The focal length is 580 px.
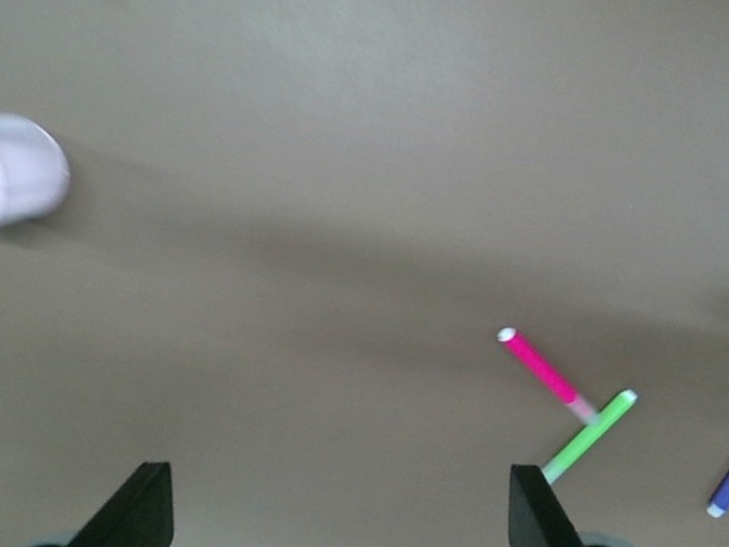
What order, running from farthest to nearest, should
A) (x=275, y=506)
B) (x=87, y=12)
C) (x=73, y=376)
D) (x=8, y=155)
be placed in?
1. (x=275, y=506)
2. (x=73, y=376)
3. (x=87, y=12)
4. (x=8, y=155)

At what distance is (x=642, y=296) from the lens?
0.520 m

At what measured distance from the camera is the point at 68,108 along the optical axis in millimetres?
472

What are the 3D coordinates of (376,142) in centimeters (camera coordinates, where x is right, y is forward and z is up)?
(1.0, 48.2, 11.1)

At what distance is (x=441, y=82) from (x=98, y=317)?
36.4 centimetres

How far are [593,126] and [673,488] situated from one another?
1.222 ft

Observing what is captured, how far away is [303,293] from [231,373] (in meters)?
0.103

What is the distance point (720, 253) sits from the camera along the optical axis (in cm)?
51.1

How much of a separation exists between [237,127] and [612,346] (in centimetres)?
39.3

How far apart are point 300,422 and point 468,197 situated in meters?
0.260

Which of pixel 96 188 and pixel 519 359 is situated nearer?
pixel 96 188

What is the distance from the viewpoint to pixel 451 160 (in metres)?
0.487

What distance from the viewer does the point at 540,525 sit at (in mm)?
119

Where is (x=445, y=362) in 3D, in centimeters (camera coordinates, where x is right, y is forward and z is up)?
(7.6, 53.3, -8.3)

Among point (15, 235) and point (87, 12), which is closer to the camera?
point (87, 12)

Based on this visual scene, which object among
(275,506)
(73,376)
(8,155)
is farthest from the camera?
(275,506)

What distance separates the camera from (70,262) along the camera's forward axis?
1.656ft

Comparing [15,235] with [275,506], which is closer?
[15,235]

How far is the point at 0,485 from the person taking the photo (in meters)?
0.559

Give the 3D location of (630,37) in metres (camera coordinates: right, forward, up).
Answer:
(0.221, 0.463, 0.196)

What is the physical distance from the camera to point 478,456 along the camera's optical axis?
558 mm

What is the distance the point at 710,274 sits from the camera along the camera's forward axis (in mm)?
515

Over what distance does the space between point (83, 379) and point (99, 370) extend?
1.8cm
